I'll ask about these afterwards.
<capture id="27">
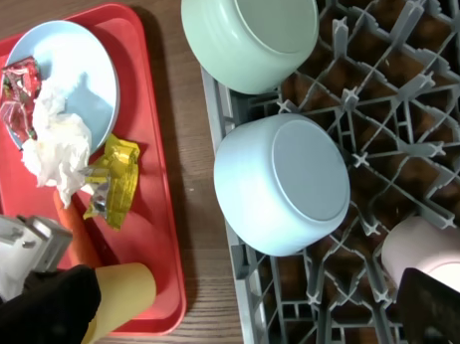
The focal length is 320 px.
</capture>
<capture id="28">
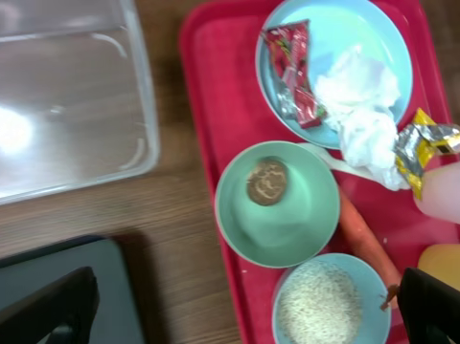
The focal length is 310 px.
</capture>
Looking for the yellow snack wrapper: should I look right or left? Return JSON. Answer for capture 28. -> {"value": "right"}
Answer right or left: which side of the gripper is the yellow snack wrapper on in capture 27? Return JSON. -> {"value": "left"}
